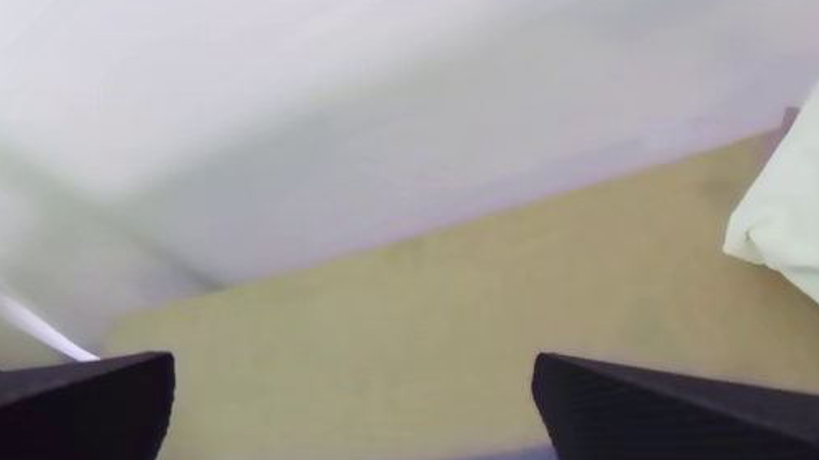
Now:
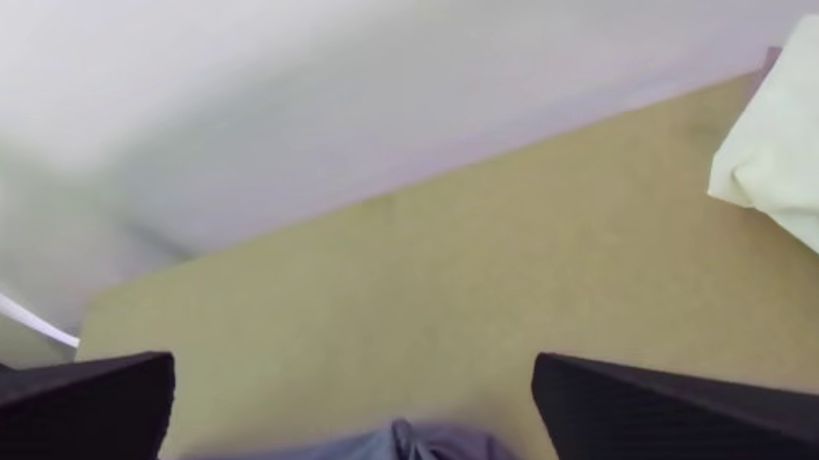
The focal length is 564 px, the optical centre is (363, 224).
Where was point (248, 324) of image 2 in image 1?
[272, 357]
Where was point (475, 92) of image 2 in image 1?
[503, 142]
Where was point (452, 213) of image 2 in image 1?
[478, 259]
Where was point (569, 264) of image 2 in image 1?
[588, 313]
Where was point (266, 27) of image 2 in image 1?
[305, 70]
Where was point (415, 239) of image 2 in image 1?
[441, 283]
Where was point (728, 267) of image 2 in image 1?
[738, 320]
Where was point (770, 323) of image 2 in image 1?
[776, 373]
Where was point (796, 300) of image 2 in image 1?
[802, 352]
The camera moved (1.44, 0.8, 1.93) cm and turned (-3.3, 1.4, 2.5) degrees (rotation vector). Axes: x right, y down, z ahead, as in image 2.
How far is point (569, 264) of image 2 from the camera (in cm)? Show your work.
Same point in image 1: (588, 313)
Lens distortion: too large to triangulate
Depth by eye ≈ 39.8 cm
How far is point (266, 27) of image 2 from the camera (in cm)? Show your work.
Same point in image 1: (305, 70)
Lens distortion: too large to triangulate
Depth by eye ≈ 49.2 cm
